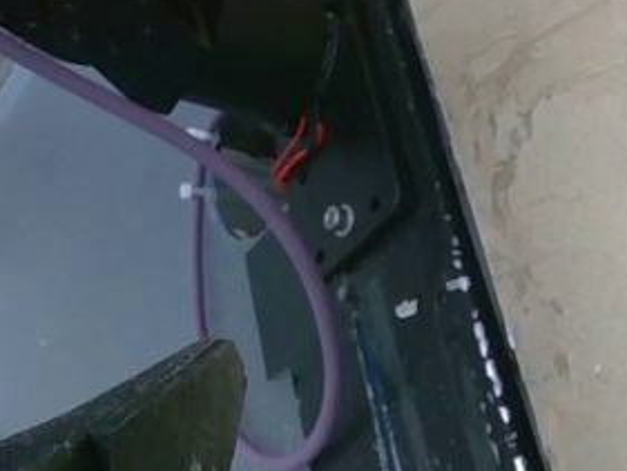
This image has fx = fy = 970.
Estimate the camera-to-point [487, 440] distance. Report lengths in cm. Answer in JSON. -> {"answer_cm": 32.1}
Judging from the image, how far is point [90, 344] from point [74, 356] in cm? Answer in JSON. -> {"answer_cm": 2.2}
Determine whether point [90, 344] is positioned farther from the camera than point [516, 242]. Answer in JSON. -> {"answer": true}
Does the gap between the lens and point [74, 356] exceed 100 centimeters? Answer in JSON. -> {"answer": false}
